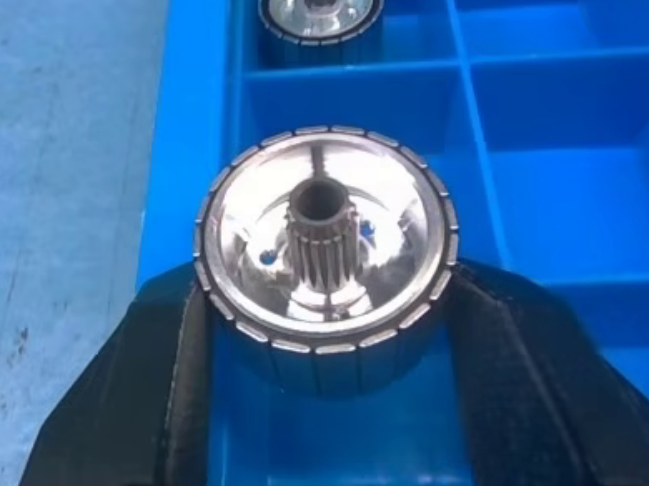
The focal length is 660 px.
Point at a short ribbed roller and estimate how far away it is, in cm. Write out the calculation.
Position in the image: (322, 217)
Opposite edges: (322, 177), (322, 292)
Apparent size = 292 - 177 = 115 px
Real size ≈ 1.7 cm
Distance = focal length * real size / apparent size = 660 * 1.7 / 115 = 9.8 cm
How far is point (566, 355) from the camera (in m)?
0.069
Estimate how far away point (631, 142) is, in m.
0.167
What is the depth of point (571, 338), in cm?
7.1
